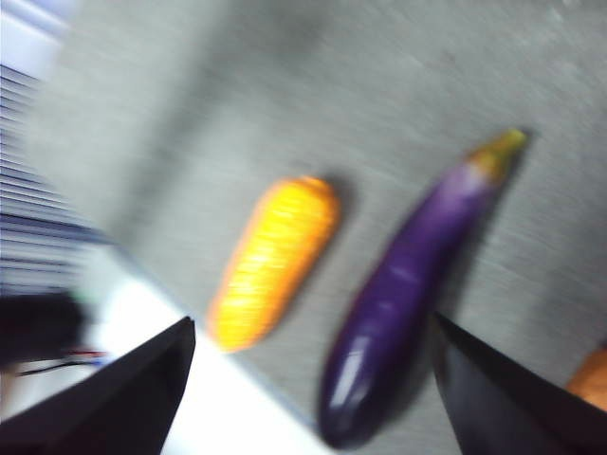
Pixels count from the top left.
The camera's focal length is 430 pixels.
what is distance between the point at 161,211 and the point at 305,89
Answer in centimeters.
17.5cm.
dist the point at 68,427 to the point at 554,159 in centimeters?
24.2cm.
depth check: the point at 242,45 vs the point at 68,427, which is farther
The point at 242,45.
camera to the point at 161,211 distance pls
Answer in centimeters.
39.4cm.
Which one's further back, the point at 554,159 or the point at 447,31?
The point at 447,31.
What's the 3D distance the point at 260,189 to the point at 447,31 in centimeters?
16.9cm.
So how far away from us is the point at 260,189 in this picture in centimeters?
33.5cm.
